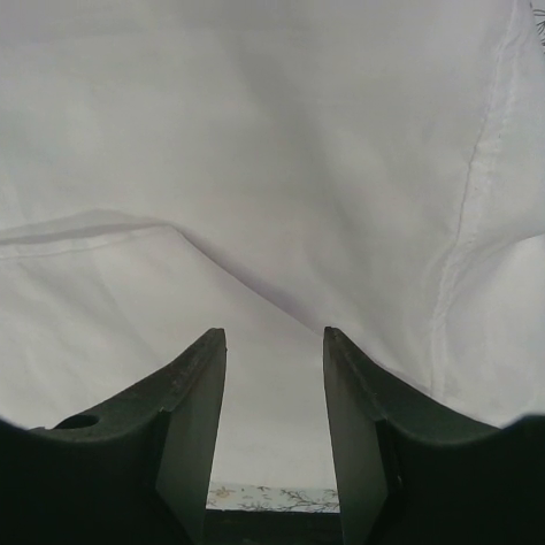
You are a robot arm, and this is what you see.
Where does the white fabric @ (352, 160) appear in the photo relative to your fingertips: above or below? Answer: The white fabric @ (352, 160) appears above the fingertips in the photo.
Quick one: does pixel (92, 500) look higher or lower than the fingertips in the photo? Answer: Pixel (92, 500) is lower in the photo.
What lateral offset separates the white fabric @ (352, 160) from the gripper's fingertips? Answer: The left/right gap between the gripper fingers and the white fabric @ (352, 160) measures 1.3 inches to the right.
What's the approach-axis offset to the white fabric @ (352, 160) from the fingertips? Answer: Looking down the gripper's axis, the fingertips are behind the white fabric @ (352, 160) by 3.3 inches.
